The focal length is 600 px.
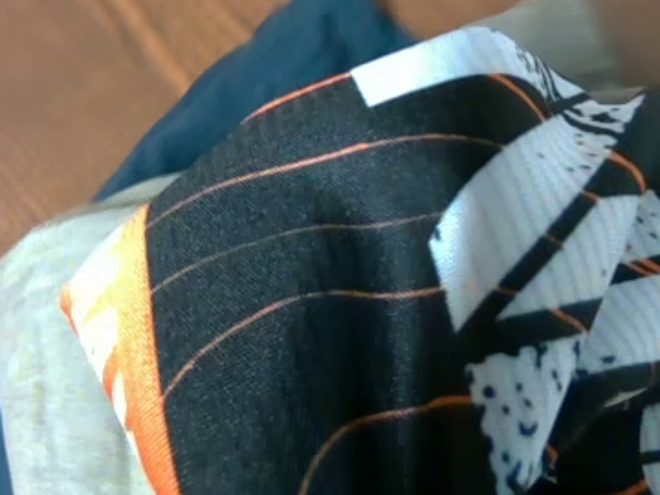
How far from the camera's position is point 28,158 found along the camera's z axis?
10.65 inches

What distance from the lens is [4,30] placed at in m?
0.284

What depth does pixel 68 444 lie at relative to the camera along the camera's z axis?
0.509 ft

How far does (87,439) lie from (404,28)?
202 mm

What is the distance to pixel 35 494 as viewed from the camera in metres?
0.154

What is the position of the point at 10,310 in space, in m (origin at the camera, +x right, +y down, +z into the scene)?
(-0.084, 0.017, 0.170)

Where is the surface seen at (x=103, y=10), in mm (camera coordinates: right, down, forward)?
(-102, -109, 281)

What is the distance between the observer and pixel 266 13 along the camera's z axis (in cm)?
27.3

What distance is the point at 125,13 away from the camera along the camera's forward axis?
0.280 m

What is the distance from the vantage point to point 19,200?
0.876 feet

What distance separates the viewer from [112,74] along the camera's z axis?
0.274 meters

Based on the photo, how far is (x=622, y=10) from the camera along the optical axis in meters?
0.259

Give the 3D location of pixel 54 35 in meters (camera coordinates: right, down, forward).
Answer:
(-0.123, -0.096, 0.281)
